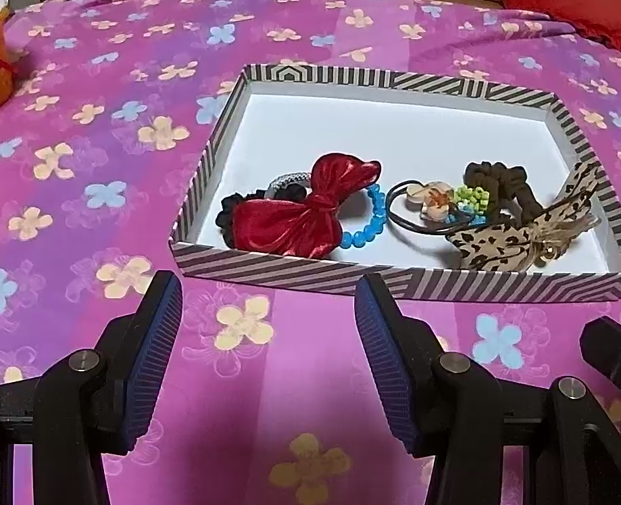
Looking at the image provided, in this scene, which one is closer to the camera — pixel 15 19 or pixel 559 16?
pixel 15 19

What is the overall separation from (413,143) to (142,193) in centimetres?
23.6

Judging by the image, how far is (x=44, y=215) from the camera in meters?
0.297

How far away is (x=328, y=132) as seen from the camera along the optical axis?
360 millimetres

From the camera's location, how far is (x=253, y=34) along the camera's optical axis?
49.9cm

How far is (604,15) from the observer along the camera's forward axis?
1.813 feet

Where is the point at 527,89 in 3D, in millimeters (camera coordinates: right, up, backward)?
(225, 153, -357)

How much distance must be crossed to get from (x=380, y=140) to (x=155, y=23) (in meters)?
0.430

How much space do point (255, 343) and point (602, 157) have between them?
1.272ft

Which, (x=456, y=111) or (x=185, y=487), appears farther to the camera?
(x=456, y=111)

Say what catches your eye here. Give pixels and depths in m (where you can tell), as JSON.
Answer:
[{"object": "shiny red bow", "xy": [313, 209], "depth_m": 0.261}, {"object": "pink flowered bedspread", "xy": [110, 121], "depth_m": 0.377}, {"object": "blue bead bracelet", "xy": [370, 215]}, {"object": "shallow striped box", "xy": [397, 283]}, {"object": "floppy leopard-print bow", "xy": [522, 232], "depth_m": 0.262}, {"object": "brown scrunchie", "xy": [495, 178], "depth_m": 0.299}]

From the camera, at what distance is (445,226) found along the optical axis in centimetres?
27.9

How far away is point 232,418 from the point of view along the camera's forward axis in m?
0.214

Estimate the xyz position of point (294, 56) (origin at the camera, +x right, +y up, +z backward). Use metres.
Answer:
(-0.016, 0.233, -0.460)

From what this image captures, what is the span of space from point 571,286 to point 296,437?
193 millimetres

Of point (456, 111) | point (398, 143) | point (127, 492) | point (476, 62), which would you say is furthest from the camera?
point (476, 62)

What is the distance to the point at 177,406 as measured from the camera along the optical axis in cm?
21.6

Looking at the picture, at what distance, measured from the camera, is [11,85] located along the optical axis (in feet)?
1.361
